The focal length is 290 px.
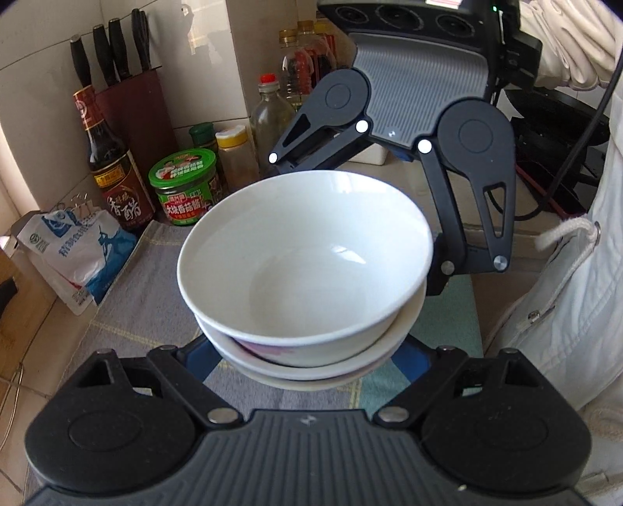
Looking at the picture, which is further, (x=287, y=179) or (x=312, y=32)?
(x=312, y=32)

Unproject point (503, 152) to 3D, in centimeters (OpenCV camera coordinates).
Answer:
(9.0, -5.0, 10.5)

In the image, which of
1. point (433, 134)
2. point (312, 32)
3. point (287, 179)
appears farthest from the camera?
point (312, 32)

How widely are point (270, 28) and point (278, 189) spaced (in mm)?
454

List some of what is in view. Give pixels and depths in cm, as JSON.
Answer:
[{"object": "green-lidded jar", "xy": [183, 187], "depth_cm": 34.5}, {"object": "knife block", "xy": [128, 101], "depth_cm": 30.9}, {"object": "blue-white bag", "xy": [74, 252], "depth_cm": 27.6}, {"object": "checked cloth", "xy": [152, 295], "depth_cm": 29.9}]

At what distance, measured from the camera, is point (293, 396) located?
0.690 ft

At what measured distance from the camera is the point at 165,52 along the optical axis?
0.328 meters

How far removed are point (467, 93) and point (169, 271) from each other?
1.116 feet

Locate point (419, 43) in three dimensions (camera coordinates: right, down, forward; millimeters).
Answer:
(56, -109, 107)

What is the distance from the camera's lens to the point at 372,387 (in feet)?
0.687

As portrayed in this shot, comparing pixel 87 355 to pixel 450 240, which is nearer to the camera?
pixel 450 240

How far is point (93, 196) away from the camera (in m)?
0.332

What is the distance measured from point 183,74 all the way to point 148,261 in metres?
0.294

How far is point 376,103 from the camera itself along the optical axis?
0.140m

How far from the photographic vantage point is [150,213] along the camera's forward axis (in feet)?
1.248

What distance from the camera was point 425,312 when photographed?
250 mm

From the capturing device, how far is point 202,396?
6.7 cm

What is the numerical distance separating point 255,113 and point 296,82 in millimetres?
134
